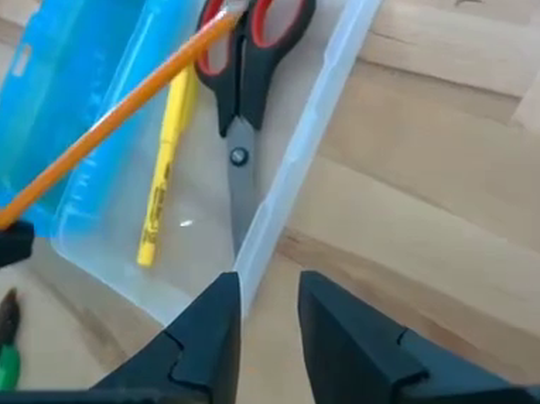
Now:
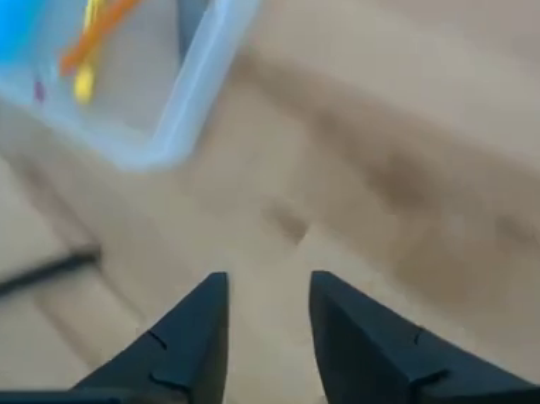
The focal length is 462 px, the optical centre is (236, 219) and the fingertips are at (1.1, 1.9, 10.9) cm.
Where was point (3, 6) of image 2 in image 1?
[87, 190]
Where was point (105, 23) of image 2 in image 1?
[166, 204]
